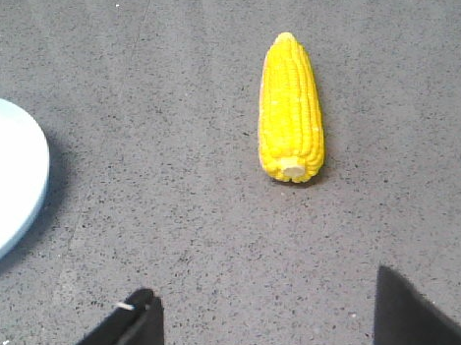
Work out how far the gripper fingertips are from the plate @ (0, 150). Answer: 0.370 meters
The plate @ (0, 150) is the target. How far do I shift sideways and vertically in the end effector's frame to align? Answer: left 0.223 meters, down 0.043 meters
